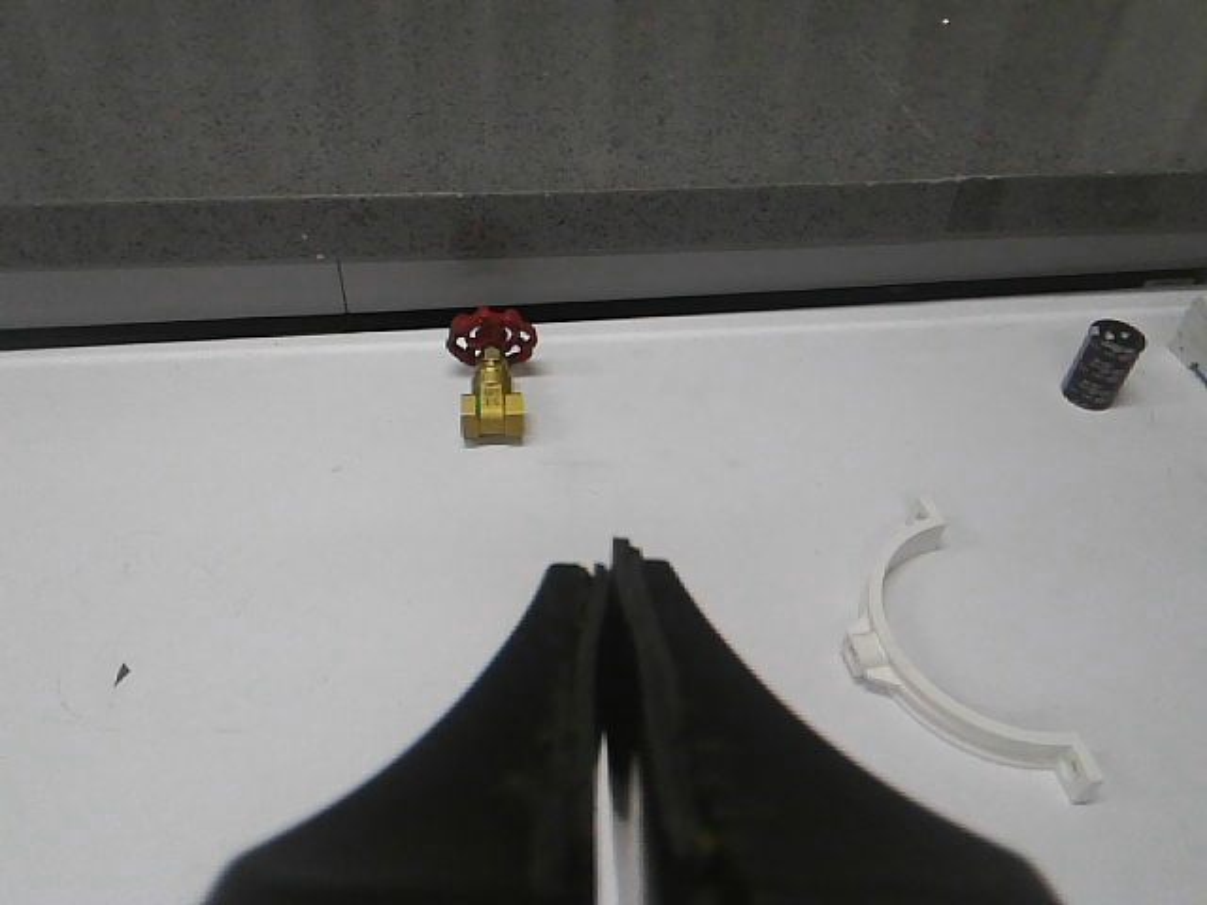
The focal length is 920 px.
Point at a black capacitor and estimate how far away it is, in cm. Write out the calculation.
Pixel: (1113, 347)
Opposite edges: (1082, 405), (1124, 323)
Size in pixels = sqrt((1124 - 1082)^2 + (405 - 323)^2) = 92 px
True size: about 5.1 cm
Distance from the camera = focal length * true size / size in pixels = 920 * 5.1 / 92 = 51.0 cm
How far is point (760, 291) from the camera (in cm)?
61.3
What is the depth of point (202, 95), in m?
0.592
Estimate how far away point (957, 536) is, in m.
0.473
